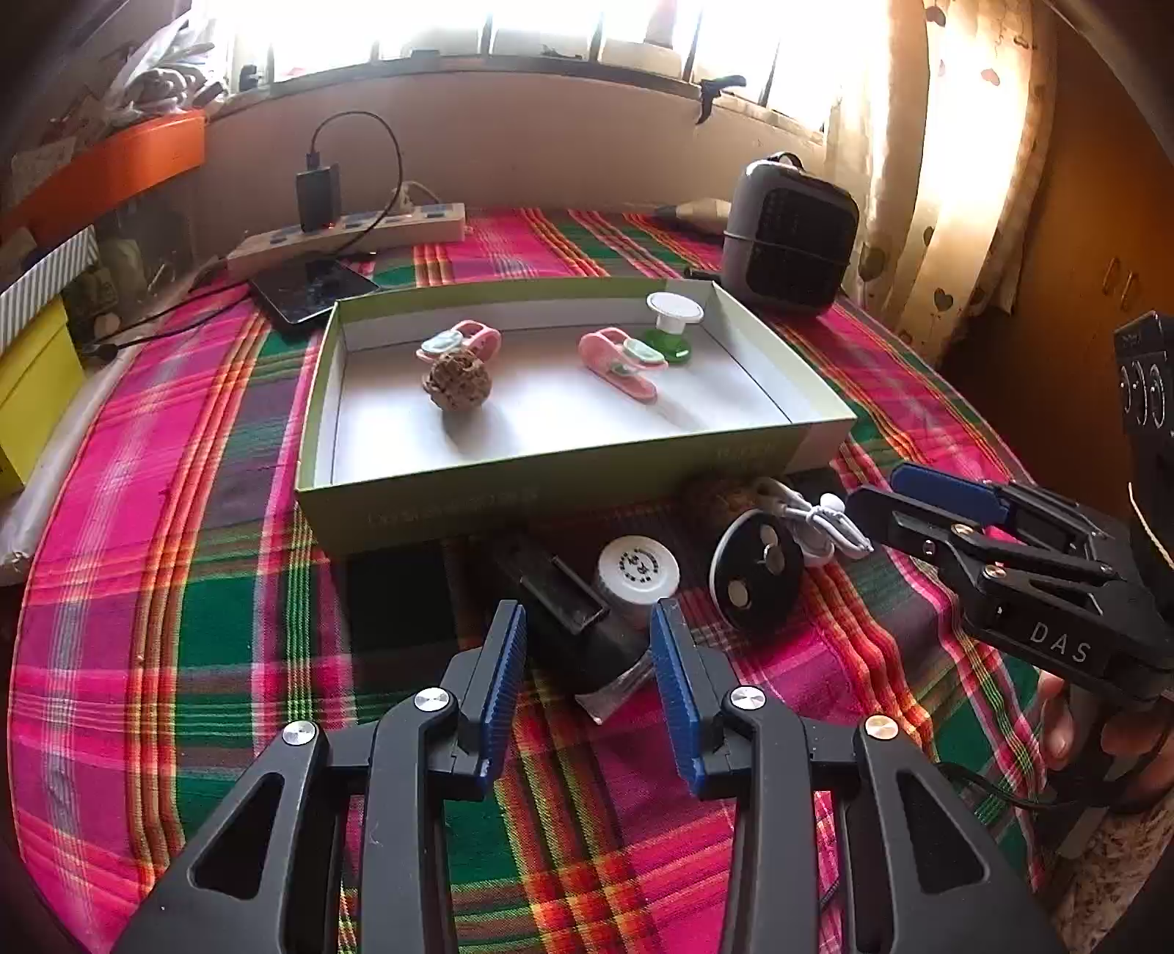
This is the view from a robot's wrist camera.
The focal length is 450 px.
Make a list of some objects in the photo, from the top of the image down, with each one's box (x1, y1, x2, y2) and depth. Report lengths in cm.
black portable speaker: [721, 153, 859, 314]; 29.6 cm
power strip: [227, 203, 465, 280]; 36.0 cm
black smartphone: [249, 258, 379, 336]; 26.2 cm
white round bottle cap: [646, 291, 704, 334]; 24.1 cm
pink plastic clip: [416, 320, 502, 365]; 22.3 cm
pink plastic clip: [578, 327, 666, 403]; 22.6 cm
white coiled cable: [754, 477, 873, 567]; 15.7 cm
black round disc: [710, 510, 804, 638]; 14.8 cm
white round bottle cap: [595, 536, 680, 628]; 14.2 cm

